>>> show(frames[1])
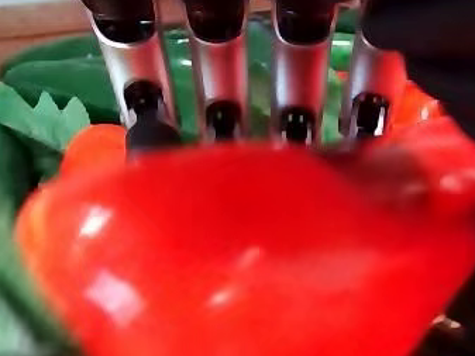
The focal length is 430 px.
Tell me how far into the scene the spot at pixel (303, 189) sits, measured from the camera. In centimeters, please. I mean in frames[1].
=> 7.7 centimetres
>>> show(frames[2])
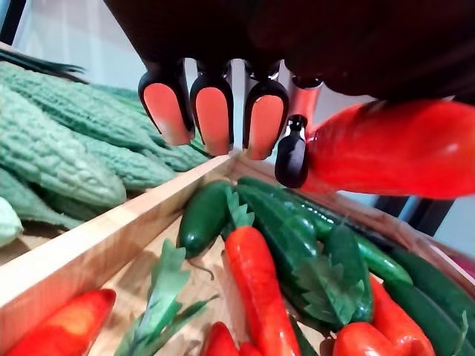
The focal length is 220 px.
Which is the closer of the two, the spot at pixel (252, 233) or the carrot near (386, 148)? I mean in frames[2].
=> the carrot near (386, 148)
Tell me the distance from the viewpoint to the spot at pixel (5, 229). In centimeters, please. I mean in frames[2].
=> 12.2 centimetres
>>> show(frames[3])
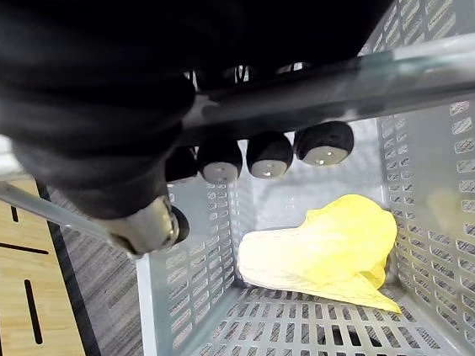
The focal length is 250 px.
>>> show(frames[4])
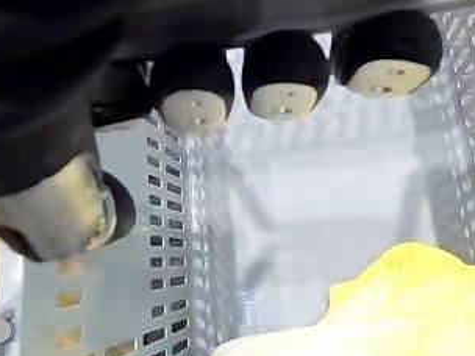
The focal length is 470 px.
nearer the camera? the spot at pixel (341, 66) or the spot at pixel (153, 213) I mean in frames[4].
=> the spot at pixel (341, 66)
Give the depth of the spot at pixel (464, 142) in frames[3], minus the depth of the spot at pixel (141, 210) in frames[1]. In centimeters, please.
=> 12.5 centimetres
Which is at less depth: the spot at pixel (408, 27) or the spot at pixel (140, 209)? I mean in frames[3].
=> the spot at pixel (140, 209)
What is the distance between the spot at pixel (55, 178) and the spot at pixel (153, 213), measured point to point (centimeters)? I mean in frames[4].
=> 24.7 centimetres
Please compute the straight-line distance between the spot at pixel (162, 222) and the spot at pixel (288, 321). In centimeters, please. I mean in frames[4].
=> 11.9 centimetres
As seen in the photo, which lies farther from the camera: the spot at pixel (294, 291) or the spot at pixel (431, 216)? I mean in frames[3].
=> the spot at pixel (294, 291)
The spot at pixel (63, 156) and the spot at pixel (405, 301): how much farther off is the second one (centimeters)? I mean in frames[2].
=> 6.0 centimetres
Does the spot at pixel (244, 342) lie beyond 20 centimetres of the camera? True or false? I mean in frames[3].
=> true
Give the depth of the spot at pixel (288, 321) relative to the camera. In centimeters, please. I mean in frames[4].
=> 35.9 centimetres
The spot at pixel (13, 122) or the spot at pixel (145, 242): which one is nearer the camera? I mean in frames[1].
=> the spot at pixel (145, 242)
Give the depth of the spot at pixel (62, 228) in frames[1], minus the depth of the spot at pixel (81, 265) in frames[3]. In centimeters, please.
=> -82.4 centimetres
